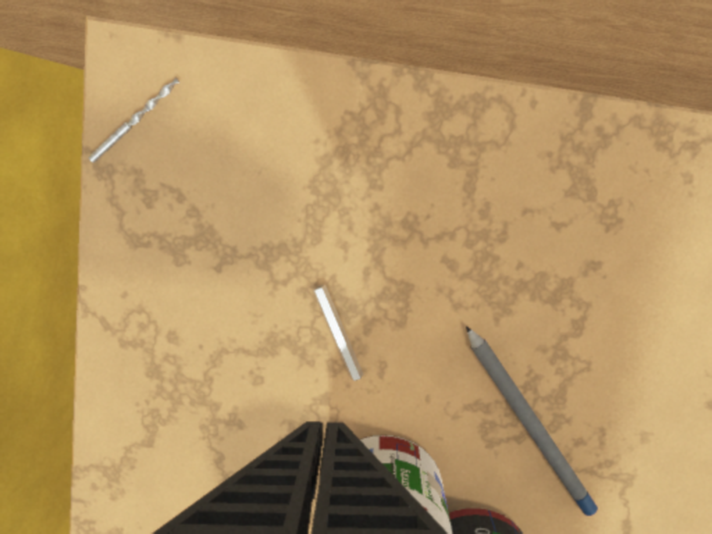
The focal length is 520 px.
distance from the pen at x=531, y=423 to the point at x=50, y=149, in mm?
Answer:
780
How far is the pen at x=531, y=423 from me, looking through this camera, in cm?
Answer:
28.1
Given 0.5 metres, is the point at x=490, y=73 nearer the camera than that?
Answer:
No.
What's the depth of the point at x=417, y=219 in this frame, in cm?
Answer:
26.9
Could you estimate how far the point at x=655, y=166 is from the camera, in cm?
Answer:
25.8
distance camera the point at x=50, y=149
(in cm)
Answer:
77.5
